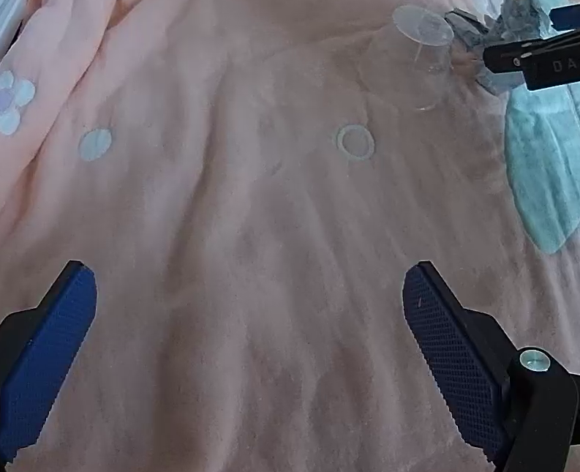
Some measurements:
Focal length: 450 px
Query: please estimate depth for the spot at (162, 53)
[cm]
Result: roughly 27 centimeters
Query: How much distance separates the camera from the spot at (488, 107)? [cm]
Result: roughly 30 centimeters
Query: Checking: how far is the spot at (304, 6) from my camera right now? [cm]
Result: roughly 32 centimeters
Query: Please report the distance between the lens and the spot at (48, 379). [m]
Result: roughly 0.08 meters
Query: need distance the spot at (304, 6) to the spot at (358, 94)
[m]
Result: roughly 0.10 meters
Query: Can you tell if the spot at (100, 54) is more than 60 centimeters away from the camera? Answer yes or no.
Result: no
